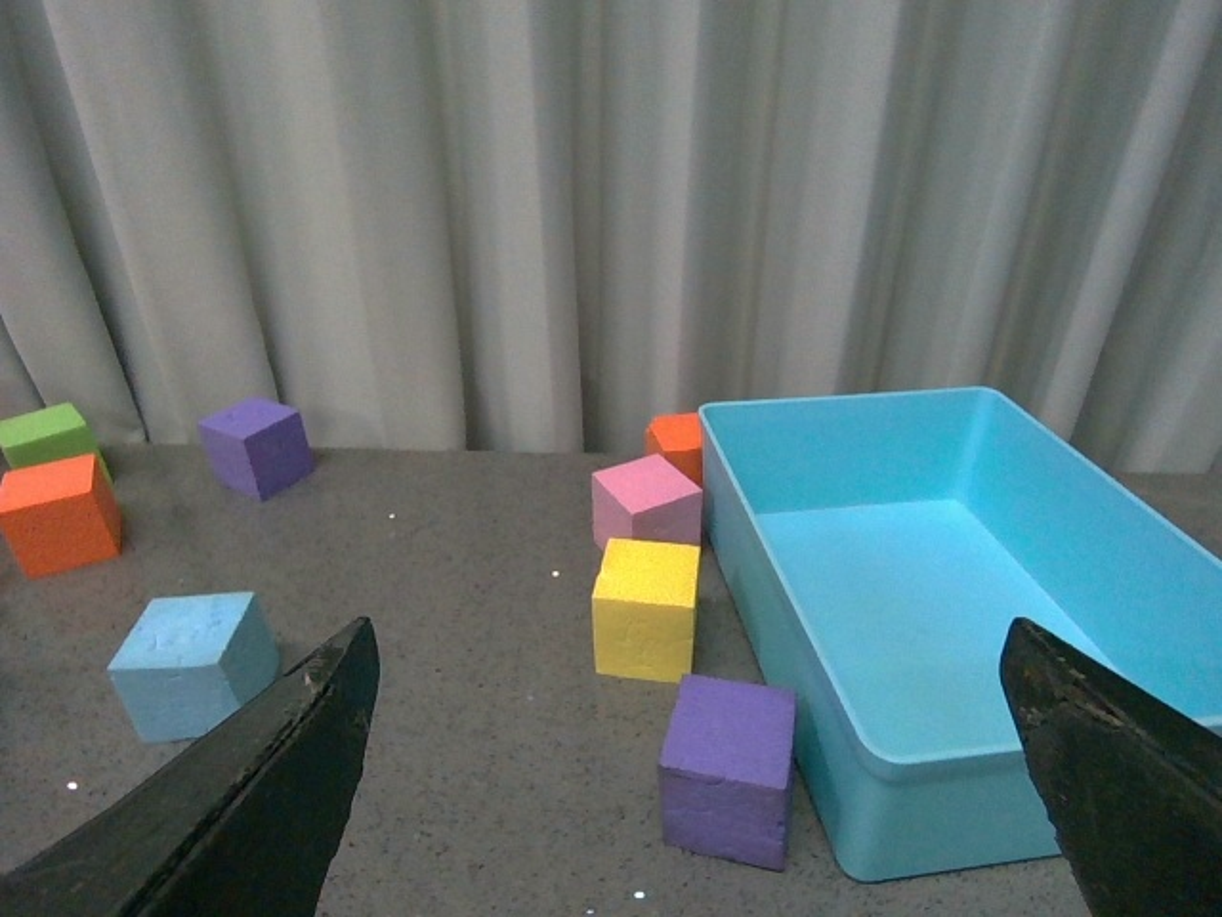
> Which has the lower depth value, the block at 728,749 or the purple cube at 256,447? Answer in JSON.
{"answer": "block"}
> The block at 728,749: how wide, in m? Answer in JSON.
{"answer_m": 0.059}
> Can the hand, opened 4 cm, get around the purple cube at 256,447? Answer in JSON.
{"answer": false}
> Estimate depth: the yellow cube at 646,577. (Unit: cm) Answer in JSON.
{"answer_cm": 44.9}
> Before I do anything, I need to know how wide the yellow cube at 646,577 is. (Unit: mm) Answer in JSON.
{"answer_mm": 58}
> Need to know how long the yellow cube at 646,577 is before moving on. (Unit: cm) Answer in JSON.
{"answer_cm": 8.2}
